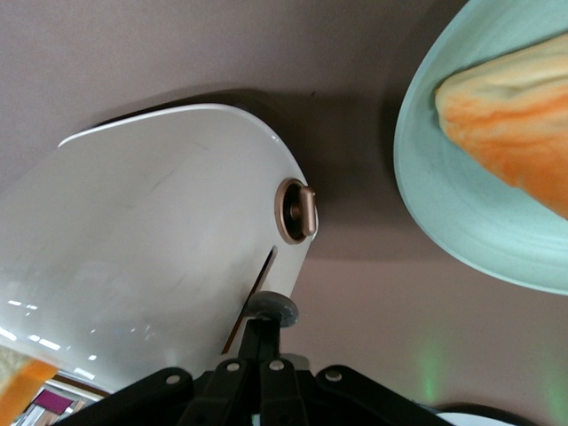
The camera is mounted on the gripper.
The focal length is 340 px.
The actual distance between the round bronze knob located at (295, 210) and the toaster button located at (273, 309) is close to 70 mm.
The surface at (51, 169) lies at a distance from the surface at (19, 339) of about 136 mm.
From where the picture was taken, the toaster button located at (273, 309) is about 148 mm away.
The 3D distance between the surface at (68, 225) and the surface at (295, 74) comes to 136 mm.
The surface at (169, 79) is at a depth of 219 mm.
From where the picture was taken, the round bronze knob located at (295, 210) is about 202 mm away.
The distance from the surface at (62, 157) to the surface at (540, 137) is 272 mm.
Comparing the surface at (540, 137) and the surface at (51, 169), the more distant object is the surface at (51, 169).
